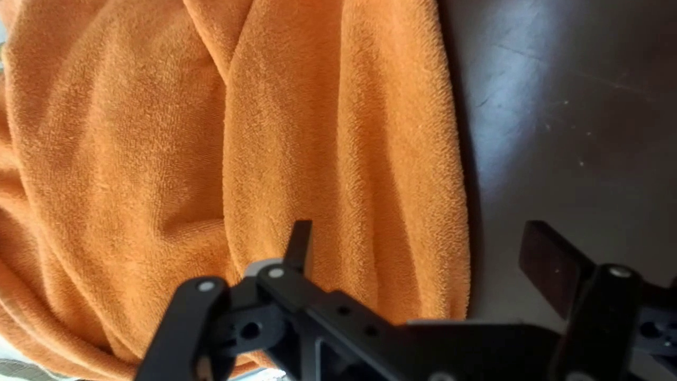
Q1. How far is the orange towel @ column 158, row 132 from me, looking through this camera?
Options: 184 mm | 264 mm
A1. 264 mm

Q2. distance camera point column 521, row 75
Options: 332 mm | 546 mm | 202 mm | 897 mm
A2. 202 mm

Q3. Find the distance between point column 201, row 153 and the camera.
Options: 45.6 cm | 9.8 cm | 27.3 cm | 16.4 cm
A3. 27.3 cm

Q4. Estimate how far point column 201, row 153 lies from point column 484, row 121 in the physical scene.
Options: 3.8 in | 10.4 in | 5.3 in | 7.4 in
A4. 7.4 in

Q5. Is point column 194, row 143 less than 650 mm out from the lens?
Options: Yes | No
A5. Yes

